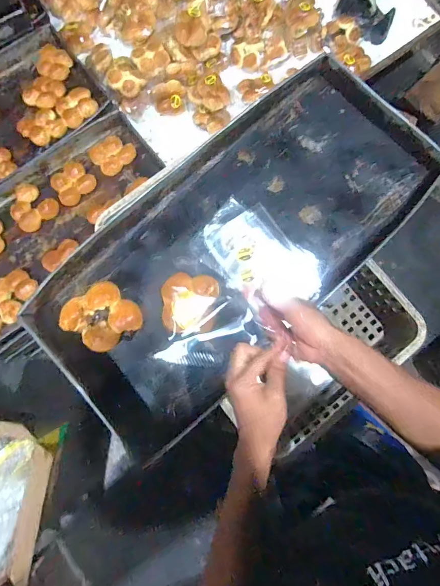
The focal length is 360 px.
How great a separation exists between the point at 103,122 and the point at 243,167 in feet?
2.039

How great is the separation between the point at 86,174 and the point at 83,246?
49.0 cm

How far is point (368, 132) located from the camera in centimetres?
74.5

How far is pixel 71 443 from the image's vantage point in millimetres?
1382

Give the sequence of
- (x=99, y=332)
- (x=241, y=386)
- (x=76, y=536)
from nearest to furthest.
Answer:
(x=241, y=386), (x=99, y=332), (x=76, y=536)

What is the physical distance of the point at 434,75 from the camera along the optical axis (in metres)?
1.110

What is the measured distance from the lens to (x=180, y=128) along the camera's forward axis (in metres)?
1.144

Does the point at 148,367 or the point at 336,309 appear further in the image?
the point at 336,309

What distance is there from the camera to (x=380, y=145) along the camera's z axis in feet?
2.421

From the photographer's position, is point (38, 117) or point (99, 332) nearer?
point (99, 332)

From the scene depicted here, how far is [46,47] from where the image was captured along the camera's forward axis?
1.125 meters

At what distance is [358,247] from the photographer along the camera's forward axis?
28.23 inches

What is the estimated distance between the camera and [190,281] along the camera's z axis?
27.40 inches

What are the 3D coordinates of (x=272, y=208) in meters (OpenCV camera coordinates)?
(0.110, -0.179, 0.725)

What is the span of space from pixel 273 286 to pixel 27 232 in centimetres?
78.0

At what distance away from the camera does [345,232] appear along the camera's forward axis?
718 millimetres

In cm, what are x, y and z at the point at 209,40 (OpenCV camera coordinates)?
(-3.5, -84.0, 110.9)

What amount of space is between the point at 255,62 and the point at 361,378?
1.135 metres

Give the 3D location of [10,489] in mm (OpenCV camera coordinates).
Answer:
(-620, 576, 1159)

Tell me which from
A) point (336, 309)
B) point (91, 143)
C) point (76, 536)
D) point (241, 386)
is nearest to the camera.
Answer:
point (241, 386)

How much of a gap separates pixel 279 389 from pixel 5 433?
3.619ft

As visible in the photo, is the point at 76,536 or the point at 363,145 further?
the point at 76,536

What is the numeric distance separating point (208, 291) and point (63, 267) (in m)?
0.282
